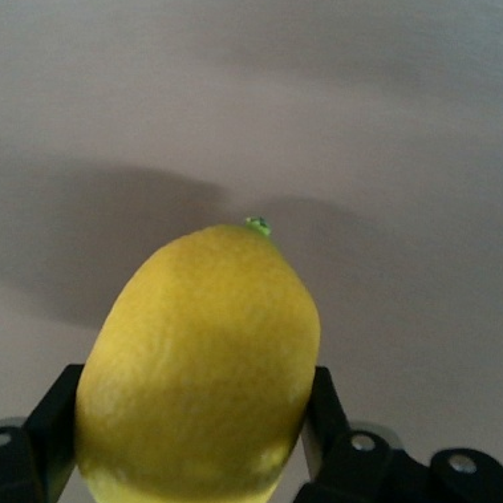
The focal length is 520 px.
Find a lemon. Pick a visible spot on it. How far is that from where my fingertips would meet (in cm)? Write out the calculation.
Where the fingertips would meet: pixel (196, 403), depth ≈ 16.4 cm
Lemon: pixel (195, 381), depth ≈ 11.1 cm
Ahead = object depth − fingertip depth = 11.1 − 16.4 = -5.3 cm
Right of the fingertips ≈ 0.3 cm
Down from the fingertips ≈ -2.5 cm
Distance = √(ahead² + right² + down²) = √((-5.3)² + 0.3² + (-2.5)²) = 5.9 cm
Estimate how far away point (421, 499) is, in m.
0.102
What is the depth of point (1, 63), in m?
0.166
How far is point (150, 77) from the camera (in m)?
0.167
